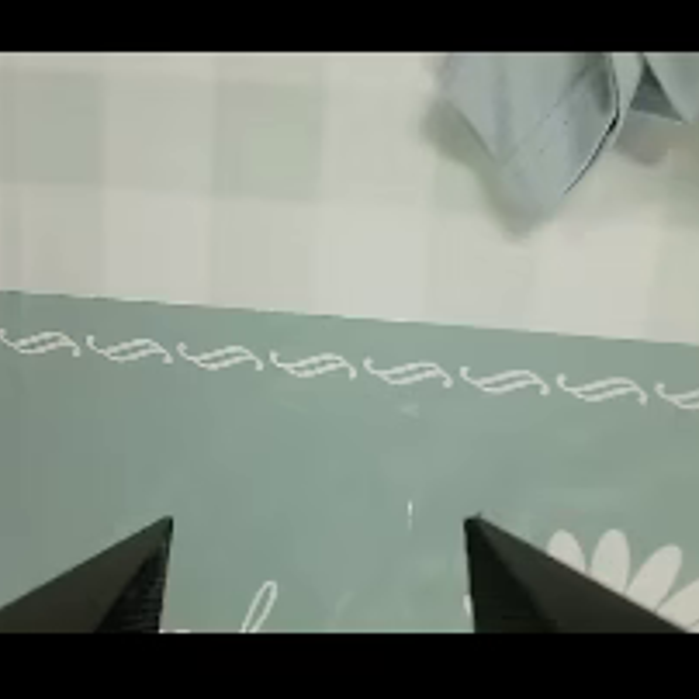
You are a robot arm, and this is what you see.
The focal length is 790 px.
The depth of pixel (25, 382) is 0.316 m.
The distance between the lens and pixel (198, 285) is 0.307 m.
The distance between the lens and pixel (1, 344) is 0.315 m.
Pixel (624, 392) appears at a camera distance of 0.307 m.
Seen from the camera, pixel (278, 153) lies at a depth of 0.297 m.
